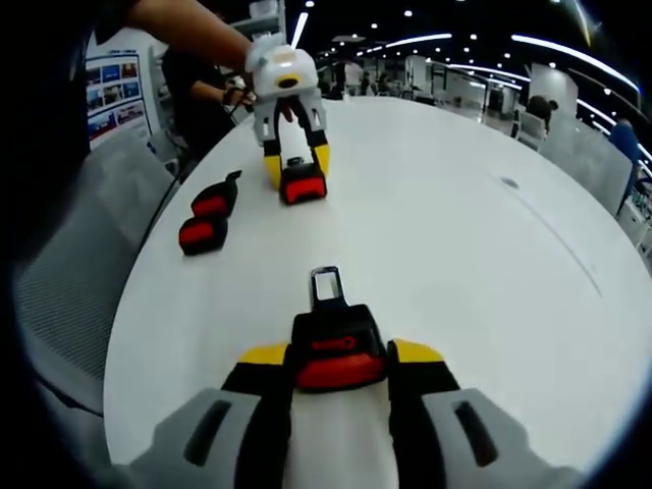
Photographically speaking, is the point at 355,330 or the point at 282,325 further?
the point at 282,325

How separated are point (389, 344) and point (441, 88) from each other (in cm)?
638.0

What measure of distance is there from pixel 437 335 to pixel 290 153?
1.277 ft

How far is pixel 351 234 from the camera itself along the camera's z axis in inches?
7.89

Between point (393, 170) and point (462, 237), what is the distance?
15.7 centimetres

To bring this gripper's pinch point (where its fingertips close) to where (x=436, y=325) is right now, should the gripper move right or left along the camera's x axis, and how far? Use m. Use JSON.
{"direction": "right", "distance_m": 0.067}

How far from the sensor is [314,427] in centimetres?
8.9

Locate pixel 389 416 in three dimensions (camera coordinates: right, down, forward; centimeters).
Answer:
(3.0, 9.0, 8.7)

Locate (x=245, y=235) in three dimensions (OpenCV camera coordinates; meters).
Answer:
(-0.092, -0.014, 0.211)

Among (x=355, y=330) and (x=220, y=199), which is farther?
(x=220, y=199)

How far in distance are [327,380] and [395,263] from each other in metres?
0.11

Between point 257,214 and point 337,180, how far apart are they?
11.6 cm

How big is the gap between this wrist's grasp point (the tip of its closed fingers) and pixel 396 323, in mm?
41

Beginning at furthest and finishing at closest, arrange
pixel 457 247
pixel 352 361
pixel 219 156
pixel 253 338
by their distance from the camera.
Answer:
pixel 219 156 → pixel 457 247 → pixel 253 338 → pixel 352 361

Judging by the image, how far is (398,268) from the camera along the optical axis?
16.8 centimetres

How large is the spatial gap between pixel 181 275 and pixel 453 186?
35.2cm

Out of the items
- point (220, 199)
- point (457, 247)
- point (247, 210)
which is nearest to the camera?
point (457, 247)

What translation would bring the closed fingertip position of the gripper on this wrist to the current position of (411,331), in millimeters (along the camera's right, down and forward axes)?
(47, -7, 3)

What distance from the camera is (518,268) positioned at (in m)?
0.15

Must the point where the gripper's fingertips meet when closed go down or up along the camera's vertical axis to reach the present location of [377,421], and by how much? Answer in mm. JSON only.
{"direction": "down", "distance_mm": 34}

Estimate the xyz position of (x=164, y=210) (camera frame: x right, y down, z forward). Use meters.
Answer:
(-0.294, -0.068, 0.284)

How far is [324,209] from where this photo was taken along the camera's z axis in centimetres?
23.3

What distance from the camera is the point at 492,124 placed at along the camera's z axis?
11.443ft

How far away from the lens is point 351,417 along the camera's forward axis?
0.09 m

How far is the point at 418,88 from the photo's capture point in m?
4.03

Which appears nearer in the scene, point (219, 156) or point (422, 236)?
point (422, 236)

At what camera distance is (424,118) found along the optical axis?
25.90 inches
